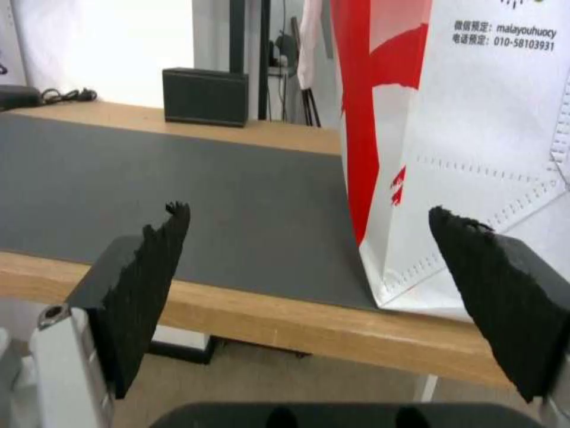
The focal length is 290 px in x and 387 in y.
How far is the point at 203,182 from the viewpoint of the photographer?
46.1cm

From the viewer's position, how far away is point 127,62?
34.30 inches

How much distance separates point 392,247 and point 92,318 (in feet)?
0.660

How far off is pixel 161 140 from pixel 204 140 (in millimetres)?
89

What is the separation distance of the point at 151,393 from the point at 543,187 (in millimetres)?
1294

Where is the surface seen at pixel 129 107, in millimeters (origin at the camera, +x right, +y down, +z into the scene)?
(-459, -237, 848)

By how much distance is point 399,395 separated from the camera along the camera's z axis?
4.010 ft

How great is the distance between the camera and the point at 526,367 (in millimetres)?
81

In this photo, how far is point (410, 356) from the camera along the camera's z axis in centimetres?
23.3

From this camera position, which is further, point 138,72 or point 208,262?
point 138,72

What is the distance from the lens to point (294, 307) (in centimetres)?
25.5

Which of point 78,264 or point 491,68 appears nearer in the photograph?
point 491,68

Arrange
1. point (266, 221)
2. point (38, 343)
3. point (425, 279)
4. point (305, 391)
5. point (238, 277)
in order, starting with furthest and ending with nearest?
point (305, 391), point (266, 221), point (238, 277), point (425, 279), point (38, 343)

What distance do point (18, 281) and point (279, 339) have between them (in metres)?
0.256

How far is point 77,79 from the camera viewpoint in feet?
2.973

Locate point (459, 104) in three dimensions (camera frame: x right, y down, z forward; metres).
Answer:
(0.114, -0.054, 0.188)

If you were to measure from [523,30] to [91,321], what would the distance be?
238 mm

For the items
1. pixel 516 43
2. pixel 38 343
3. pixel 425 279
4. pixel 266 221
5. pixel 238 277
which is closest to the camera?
pixel 38 343

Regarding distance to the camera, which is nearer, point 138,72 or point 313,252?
point 313,252

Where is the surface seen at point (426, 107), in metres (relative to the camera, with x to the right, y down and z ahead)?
(0.095, -0.054, 0.194)

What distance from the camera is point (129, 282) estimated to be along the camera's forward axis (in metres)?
0.086

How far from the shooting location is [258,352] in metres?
1.315

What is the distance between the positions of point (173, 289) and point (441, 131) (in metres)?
0.238
